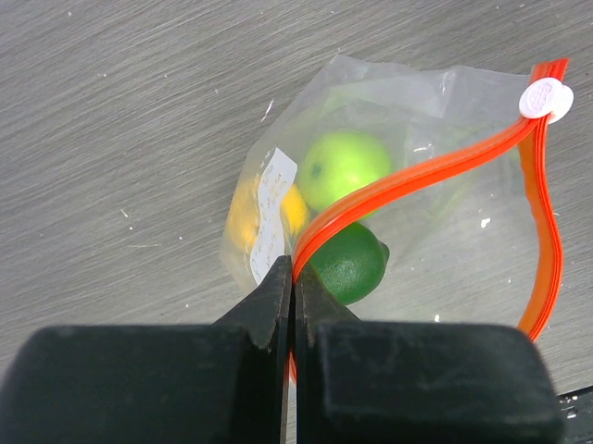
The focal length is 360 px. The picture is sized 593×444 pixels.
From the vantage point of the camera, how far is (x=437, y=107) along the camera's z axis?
1.139ft

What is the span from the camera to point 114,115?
14.82 inches

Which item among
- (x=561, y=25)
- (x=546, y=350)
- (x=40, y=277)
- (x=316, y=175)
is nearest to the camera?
(x=316, y=175)

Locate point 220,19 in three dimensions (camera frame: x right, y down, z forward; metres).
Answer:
(-0.076, -0.203, 0.359)

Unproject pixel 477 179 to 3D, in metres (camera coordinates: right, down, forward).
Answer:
(0.175, -0.042, 0.351)

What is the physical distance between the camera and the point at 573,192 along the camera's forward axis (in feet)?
1.127

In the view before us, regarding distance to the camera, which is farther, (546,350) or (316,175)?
(546,350)

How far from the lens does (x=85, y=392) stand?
0.102 feet

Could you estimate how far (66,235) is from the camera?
1.292 ft

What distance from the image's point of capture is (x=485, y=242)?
0.355 metres

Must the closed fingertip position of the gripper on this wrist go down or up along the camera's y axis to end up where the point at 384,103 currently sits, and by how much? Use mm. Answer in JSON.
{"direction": "up", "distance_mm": 134}

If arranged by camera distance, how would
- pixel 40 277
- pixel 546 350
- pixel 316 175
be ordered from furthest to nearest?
pixel 40 277
pixel 546 350
pixel 316 175

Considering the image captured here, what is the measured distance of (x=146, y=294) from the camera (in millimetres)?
392

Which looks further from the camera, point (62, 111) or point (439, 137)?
point (62, 111)

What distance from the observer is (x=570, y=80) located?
0.335 m

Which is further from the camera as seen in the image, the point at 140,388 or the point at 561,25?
the point at 561,25

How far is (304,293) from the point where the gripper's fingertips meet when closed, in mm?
47

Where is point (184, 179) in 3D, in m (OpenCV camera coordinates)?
(-0.115, -0.045, 0.376)

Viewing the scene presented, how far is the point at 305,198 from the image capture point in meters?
0.301

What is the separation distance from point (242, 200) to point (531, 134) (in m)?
0.273

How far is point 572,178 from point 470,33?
0.169m

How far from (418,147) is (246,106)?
0.568ft

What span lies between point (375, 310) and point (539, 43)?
0.297 metres

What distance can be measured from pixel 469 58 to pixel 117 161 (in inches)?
14.41

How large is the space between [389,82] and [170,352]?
1.191ft

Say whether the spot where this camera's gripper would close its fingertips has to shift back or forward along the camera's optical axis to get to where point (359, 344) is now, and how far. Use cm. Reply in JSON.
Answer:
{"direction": "back", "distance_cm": 11.6}

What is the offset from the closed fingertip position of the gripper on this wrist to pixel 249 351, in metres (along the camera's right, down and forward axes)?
(-0.003, -0.002, -0.107)
